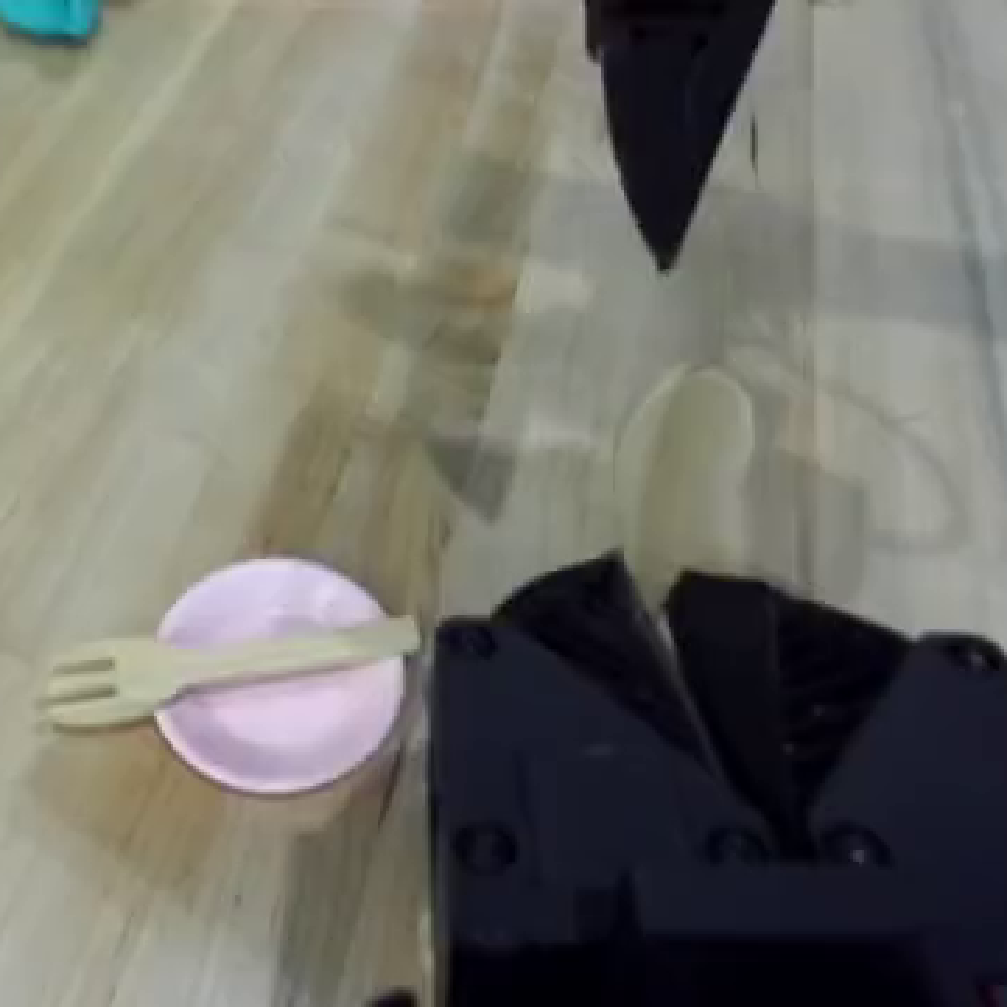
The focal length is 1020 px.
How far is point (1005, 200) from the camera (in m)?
0.55
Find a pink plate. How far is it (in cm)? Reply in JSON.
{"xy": [275, 737], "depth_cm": 31.2}
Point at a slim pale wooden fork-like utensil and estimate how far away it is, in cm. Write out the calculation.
Pixel: (121, 681)
Edges: (42, 696), (415, 622)
Span in the image = √((415 - 42)² + (696 - 622)²) = 380 px
Actual span ≈ 11.5 cm
Distance = focal length · actual span / span in the image = 1020 · 11.5 / 380 = 30.9 cm
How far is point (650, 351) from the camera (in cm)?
44.3
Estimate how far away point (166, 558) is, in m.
0.35
